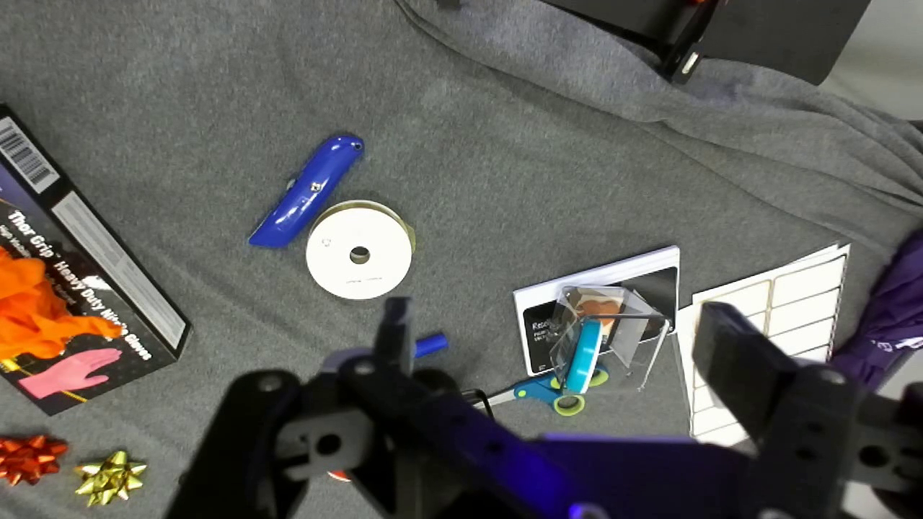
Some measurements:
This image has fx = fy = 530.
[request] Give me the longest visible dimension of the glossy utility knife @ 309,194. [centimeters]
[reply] ~13.6cm
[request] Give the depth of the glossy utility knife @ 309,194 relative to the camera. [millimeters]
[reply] ~486mm
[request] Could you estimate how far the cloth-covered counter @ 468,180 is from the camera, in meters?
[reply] ~0.526m
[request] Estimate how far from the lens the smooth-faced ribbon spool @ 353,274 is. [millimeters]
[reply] ~528mm
